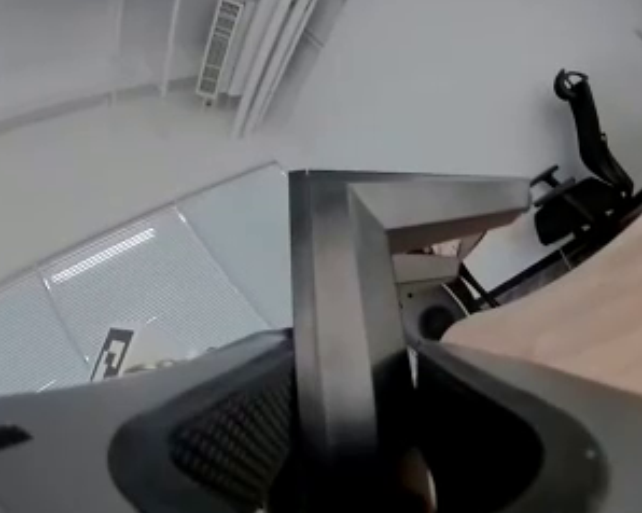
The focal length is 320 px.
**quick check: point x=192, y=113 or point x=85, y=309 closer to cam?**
Point x=85, y=309 is nearer.

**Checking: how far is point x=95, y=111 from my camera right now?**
Its depth is about 2.4 meters.

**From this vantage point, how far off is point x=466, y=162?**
2.1 meters or so.

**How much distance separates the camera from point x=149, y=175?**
2.5 meters from the camera.

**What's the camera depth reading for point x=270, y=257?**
Roughly 2.7 meters from the viewpoint.

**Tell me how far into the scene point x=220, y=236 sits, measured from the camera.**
Around 2.5 meters.

